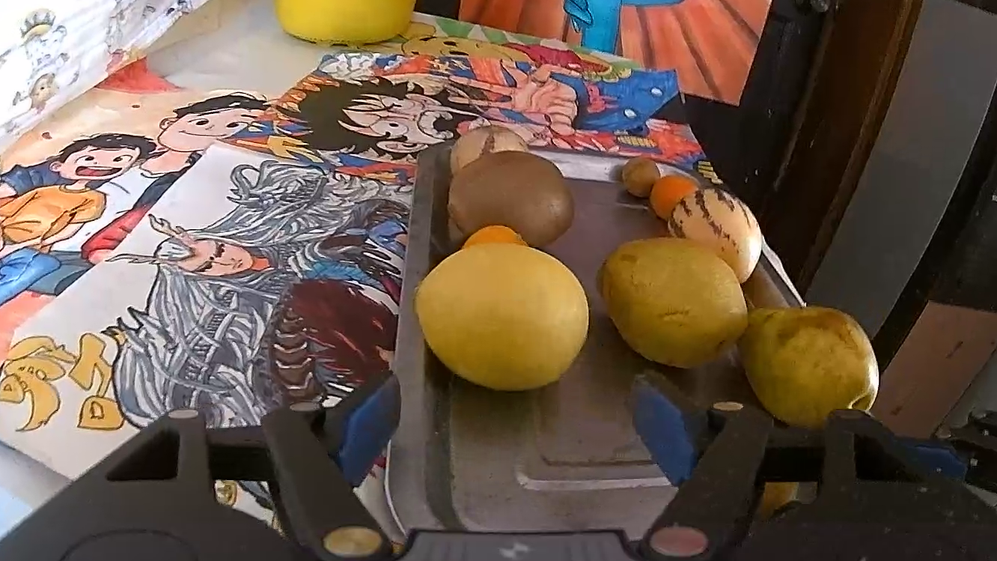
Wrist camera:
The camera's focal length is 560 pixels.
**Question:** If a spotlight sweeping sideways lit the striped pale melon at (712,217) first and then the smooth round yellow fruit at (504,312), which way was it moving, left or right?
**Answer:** left

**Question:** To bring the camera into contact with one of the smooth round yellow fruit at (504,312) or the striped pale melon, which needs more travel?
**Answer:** the striped pale melon

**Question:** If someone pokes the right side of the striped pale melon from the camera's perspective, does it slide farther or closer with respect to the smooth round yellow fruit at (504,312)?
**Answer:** closer

